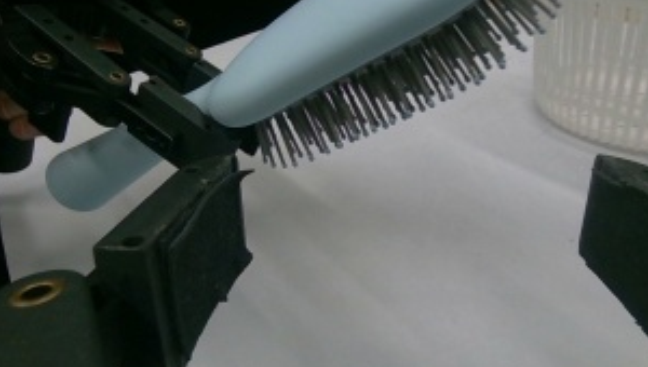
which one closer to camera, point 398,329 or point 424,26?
Point 424,26.

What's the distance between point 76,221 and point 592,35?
Approximately 30.5 centimeters.

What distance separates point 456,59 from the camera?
Approximately 14.2 centimeters.

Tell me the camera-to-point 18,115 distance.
Approximately 20.5 centimeters.

